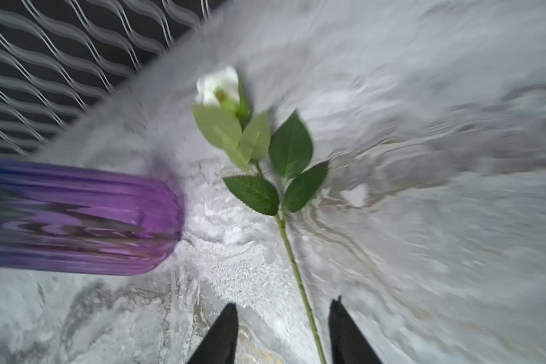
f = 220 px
The arm brings its fingertips to the leaf located at (x=306, y=184) by translating the gripper two centimetres to the right, zero centimetres up and twelve centimetres forward.
The gripper's remaining advance to be level with the purple vase is nine centimetres.
Counting only the direction the gripper points, the green stem located at (x=280, y=220) is ahead of the jaw tips by eleven centimetres.
